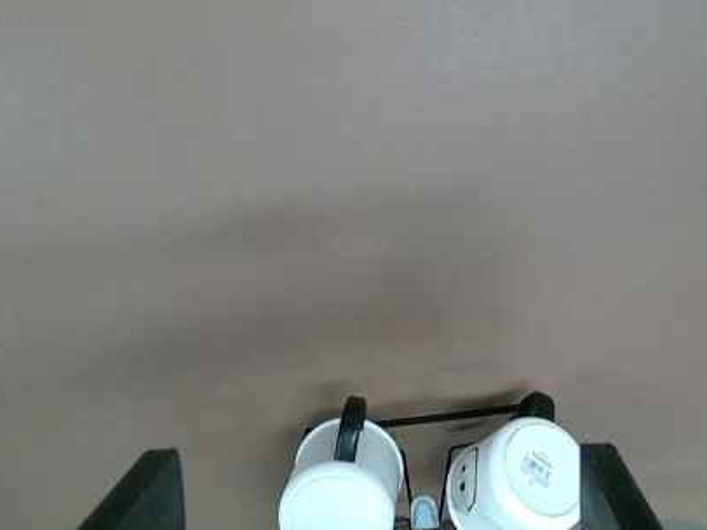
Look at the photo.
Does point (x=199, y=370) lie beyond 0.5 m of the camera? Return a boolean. True
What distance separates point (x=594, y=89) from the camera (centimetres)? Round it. 56 cm.
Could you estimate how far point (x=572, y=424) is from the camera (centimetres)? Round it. 64 cm.
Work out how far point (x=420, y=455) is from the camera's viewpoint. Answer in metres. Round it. 0.66 m.
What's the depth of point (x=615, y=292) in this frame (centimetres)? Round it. 60 cm.
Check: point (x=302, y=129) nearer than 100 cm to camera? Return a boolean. True
